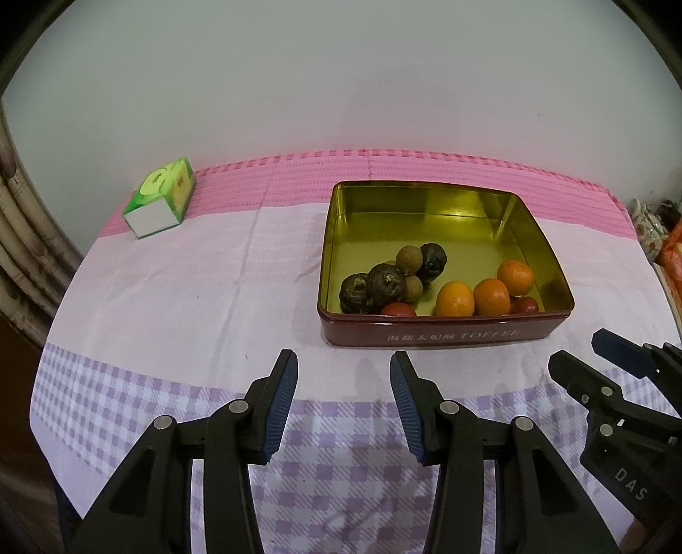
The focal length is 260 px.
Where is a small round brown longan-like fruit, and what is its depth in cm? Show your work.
Location: (408, 258)
Edge pixels: (400, 249), (419, 268)
Span in the image = √((419 - 400)² + (268 - 249)²) = 27 px
Actual span ≈ 2.4 cm
Distance from the camera = focal length · actual span / span in the image = 260 · 2.4 / 27 = 23.1 cm
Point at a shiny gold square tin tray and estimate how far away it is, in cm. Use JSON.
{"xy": [484, 227], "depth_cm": 29.6}
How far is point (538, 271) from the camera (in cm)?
23.7
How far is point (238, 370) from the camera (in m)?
0.213
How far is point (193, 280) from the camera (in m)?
0.278
